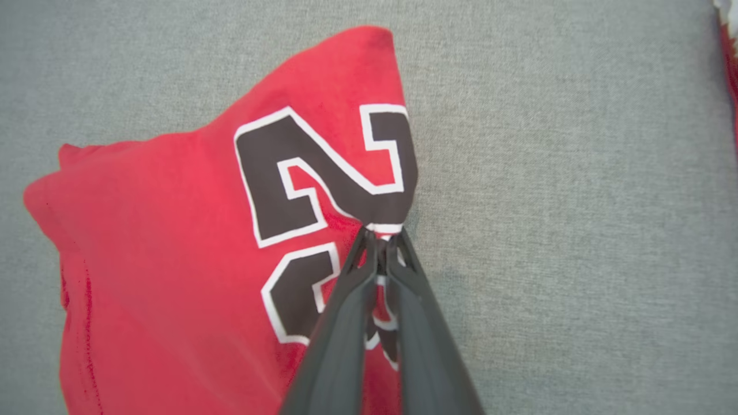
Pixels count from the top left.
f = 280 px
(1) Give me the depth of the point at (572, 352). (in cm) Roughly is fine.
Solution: 14
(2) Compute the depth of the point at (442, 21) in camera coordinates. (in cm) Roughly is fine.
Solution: 17
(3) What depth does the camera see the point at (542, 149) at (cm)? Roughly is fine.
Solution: 15
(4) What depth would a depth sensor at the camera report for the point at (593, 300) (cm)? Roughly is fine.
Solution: 14
